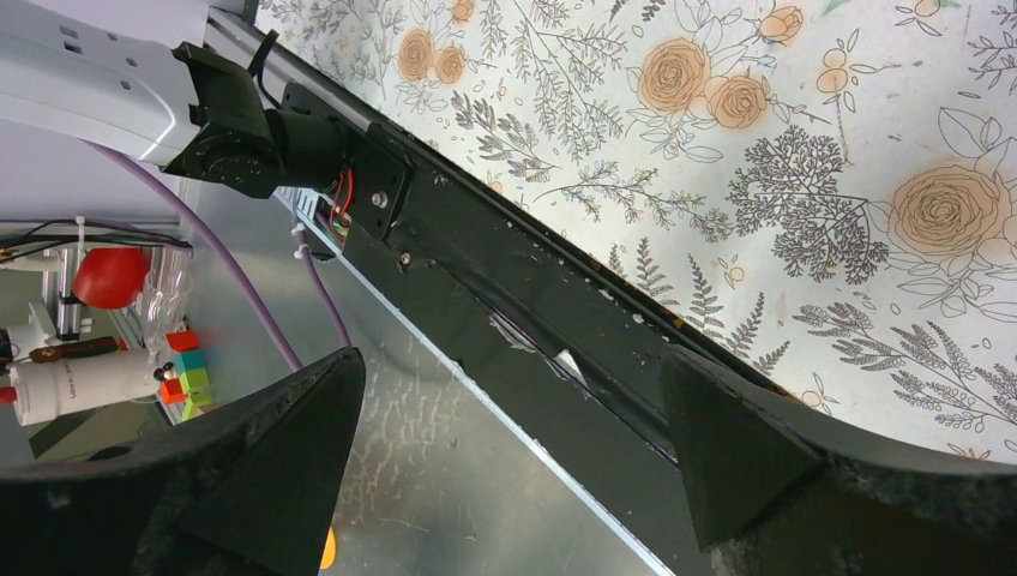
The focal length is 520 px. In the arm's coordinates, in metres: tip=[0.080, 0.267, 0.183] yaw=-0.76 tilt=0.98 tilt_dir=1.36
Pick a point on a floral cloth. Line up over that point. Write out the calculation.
Floral cloth: at (760, 147)
Spot straight below the gripper: (709, 304)
Error right in the picture ≈ 0.025 m
Error up in the picture ≈ 0.083 m
Picture right, in the arm's axes = (cos(yaw), sin(yaw)) = (cos(-0.76), sin(-0.76)) = (0.725, -0.689)
Picture up, in the arm's axes = (-sin(yaw), cos(yaw)) = (0.689, 0.725)
Move = error right × picture right + error up × picture up = 0.025 × (0.725, -0.689) + 0.083 × (0.689, 0.725) = (0.075, 0.043) m
Goal = tip + move = (0.080, 0.267) + (0.075, 0.043) = (0.155, 0.310) m
Length of the move = √(0.075² + 0.043²) = 0.086 m
Already lined up (within 0.02 m)? 0.086 ≥ 0.02, so no
